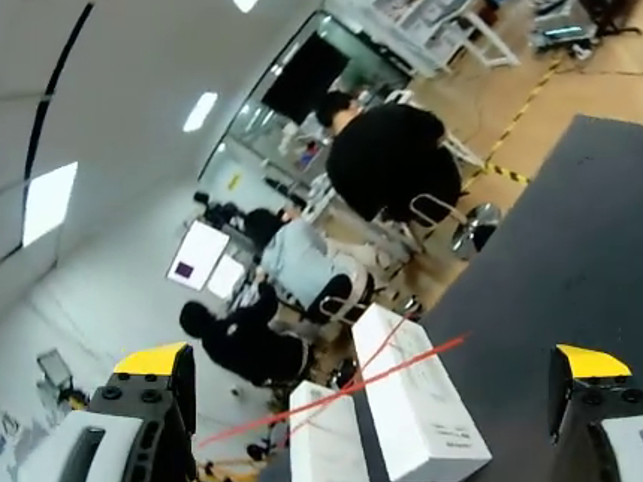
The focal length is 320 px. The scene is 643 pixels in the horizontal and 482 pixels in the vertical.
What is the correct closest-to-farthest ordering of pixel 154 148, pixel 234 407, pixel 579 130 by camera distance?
pixel 579 130, pixel 234 407, pixel 154 148

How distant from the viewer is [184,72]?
296.3cm

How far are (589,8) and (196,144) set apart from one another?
18.975ft

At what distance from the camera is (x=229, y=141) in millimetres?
5662

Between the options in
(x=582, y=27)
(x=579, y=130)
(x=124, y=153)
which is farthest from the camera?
(x=124, y=153)

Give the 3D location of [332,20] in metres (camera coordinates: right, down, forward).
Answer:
(0.049, -3.767, 4.478)

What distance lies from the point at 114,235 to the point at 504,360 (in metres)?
4.222

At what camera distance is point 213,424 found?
230.1 cm

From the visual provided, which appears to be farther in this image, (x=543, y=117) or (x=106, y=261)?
(x=106, y=261)

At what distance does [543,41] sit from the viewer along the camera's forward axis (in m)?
1.647

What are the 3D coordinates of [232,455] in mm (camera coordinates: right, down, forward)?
(-815, 1783, 2119)

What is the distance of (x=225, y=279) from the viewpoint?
2.662m

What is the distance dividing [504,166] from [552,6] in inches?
52.97

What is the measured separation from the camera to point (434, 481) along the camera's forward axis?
267mm

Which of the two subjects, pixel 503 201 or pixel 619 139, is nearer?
pixel 619 139

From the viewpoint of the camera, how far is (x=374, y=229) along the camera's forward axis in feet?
6.873

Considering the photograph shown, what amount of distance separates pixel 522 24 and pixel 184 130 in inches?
184.52

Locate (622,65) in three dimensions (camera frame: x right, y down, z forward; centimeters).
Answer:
(168.0, -98.9, 94.6)

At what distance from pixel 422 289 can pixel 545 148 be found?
1.134 m

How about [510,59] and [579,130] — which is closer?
[579,130]

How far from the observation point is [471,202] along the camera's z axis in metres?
1.833

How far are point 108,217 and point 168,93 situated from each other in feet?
5.577

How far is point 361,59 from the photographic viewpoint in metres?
4.785
